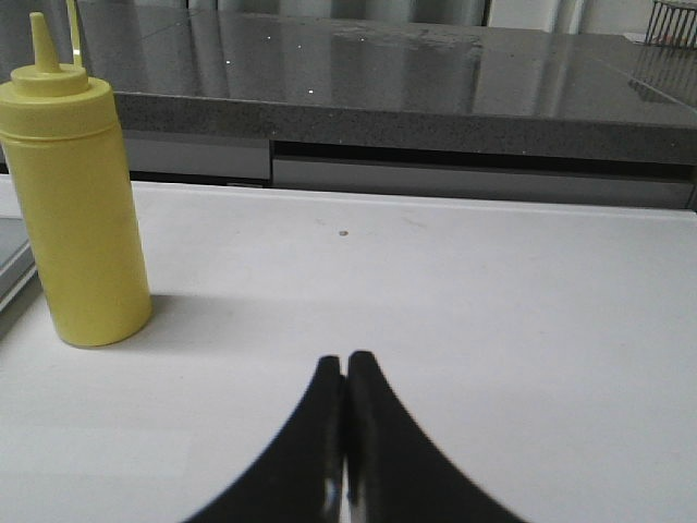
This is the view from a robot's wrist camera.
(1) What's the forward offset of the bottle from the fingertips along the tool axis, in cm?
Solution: Roughly 18.9 centimeters
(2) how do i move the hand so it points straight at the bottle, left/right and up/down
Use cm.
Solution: Left by 15.4 centimeters, then up by 2.5 centimeters
